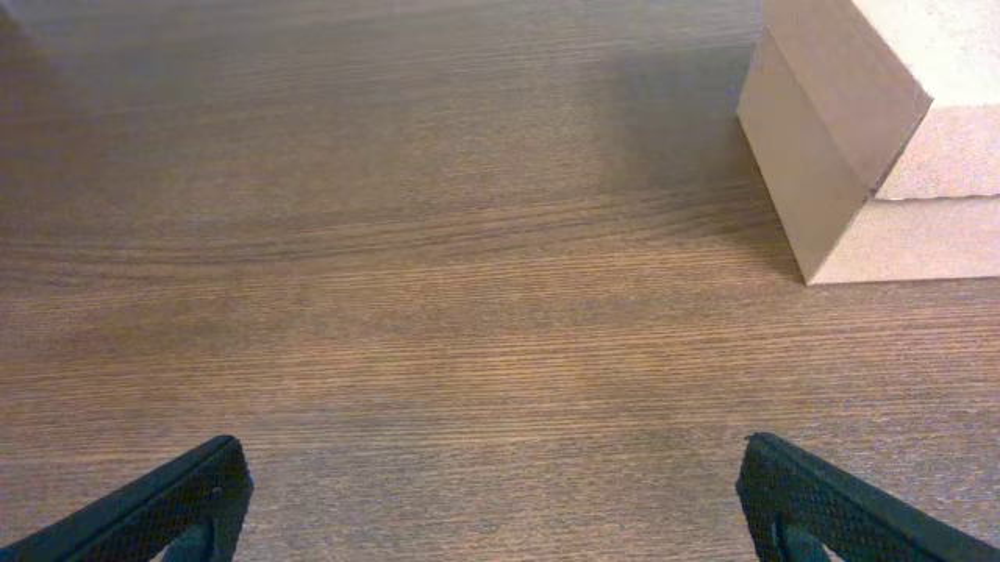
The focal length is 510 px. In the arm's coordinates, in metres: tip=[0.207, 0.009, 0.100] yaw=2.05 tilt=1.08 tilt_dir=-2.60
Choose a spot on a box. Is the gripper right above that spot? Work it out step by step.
Box: pixel (869, 100)
Spot straight below the gripper: (529, 552)
Error right in the image ≈ 0.133 m
Error up in the image ≈ 0.134 m
Image right, in the arm's axes = (cos(yaw), sin(yaw)) = (cos(2.05), sin(2.05)) = (-0.461, 0.887)
Image up, in the arm's axes = (-sin(yaw), cos(yaw)) = (-0.887, -0.461)
Move = error right * image right + error up * image up = 0.133 * (-0.461, 0.887) + 0.134 * (-0.887, -0.461) = (-0.180, 0.056) m
Target = tip + move = (0.207, 0.009) + (-0.180, 0.056) = (0.027, 0.065) m
Length of the move = sqrt((-0.180)^2 + 0.056^2) = 0.189 m
Lined up (within 0.02 m)? 0.189 >= 0.02, so no
